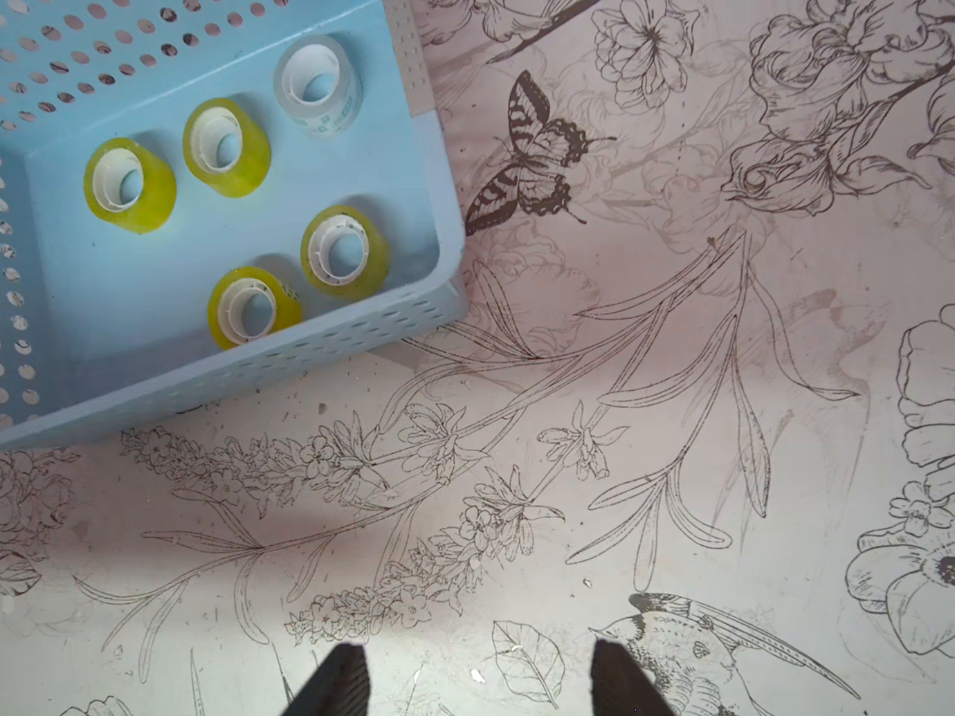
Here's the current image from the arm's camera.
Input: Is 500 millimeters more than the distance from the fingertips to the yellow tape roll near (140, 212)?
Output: Yes
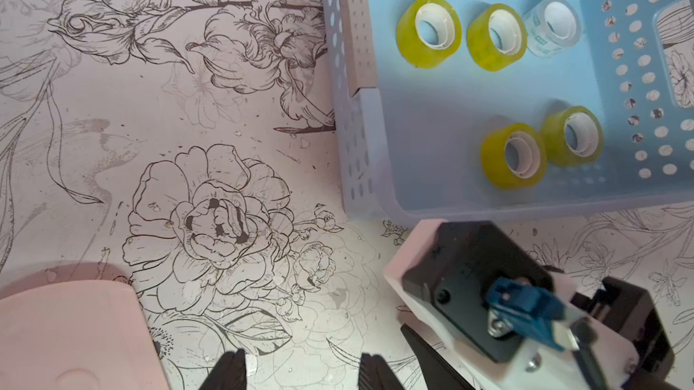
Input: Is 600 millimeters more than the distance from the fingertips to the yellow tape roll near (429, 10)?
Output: Yes
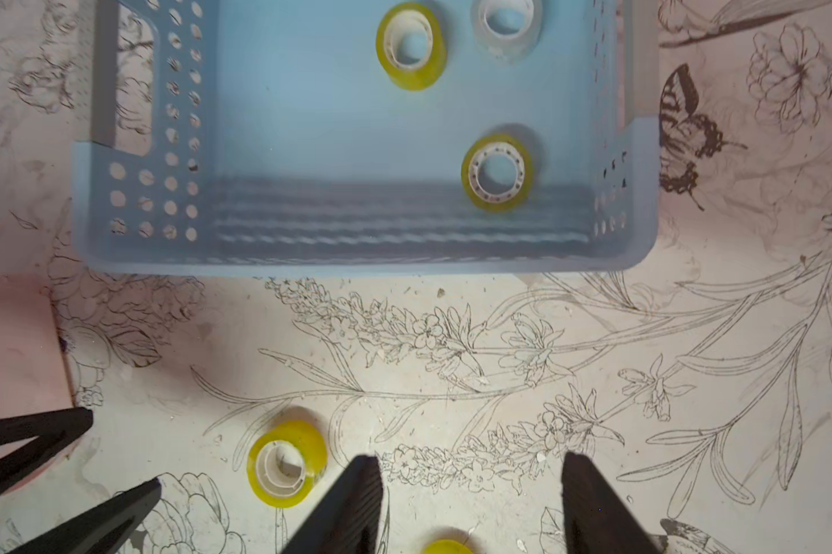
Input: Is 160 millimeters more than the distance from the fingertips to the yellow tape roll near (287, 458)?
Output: No
